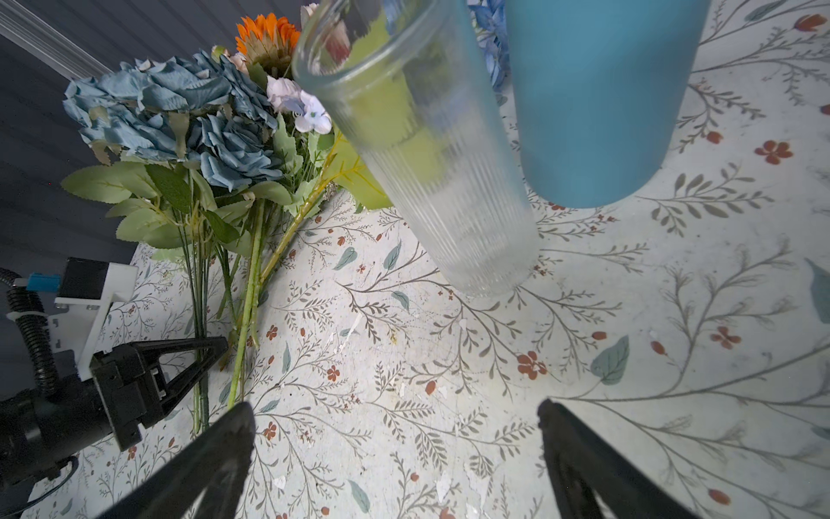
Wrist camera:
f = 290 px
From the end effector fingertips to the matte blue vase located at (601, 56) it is 0.166m.
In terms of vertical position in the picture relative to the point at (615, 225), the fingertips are further down.
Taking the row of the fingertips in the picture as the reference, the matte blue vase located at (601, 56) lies above it.
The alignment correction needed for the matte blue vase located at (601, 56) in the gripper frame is 0.093m right and 0.102m up.
